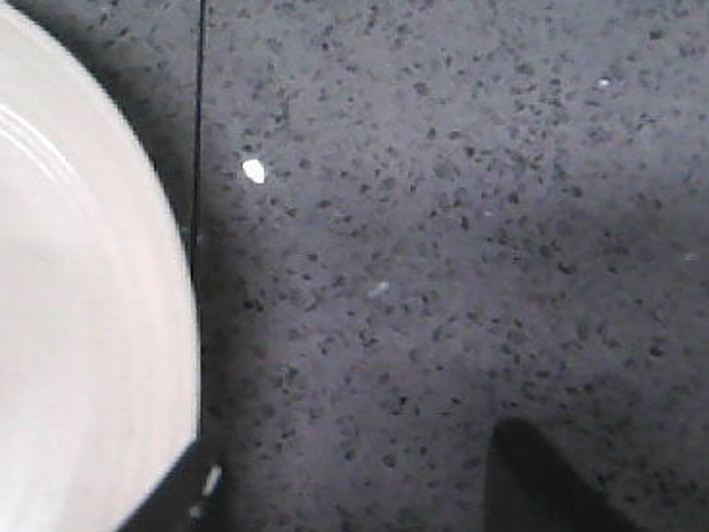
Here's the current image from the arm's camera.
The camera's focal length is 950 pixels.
Seen from the camera, pixel (395, 326) lies at a depth of 211 millimeters.
The camera sees pixel (116, 513) at a depth of 198 millimeters.
Measured from the camera, pixel (442, 492) is 203 millimeters away.
The distance between the lens and pixel (682, 446) is 202 millimeters.
